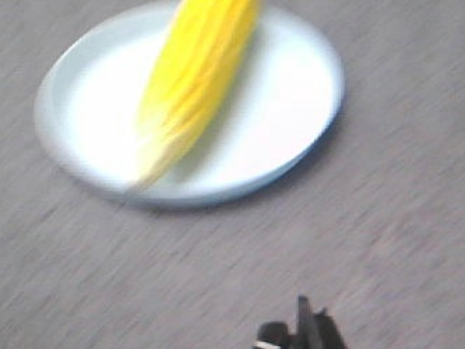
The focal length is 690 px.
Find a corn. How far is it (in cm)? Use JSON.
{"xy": [212, 25], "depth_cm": 43.5}
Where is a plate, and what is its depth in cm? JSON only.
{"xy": [284, 99], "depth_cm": 45.7}
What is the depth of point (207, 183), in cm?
39.9
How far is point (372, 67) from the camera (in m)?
0.491
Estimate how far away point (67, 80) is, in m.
0.450
